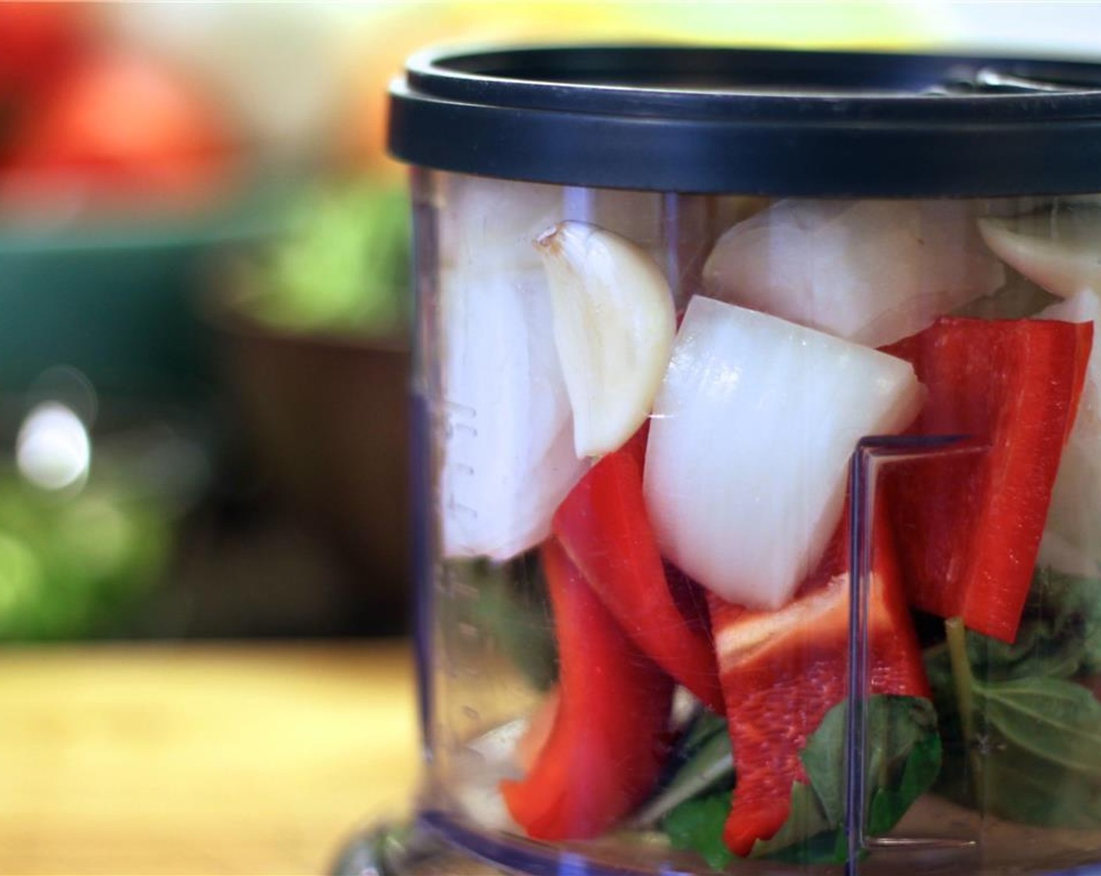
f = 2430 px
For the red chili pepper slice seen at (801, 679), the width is 0.031 m.
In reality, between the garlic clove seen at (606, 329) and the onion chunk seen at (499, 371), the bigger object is the onion chunk.
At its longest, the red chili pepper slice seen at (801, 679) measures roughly 0.048 m.
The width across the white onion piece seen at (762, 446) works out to 0.037 m.
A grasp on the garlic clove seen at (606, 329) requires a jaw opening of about 0.016 m.
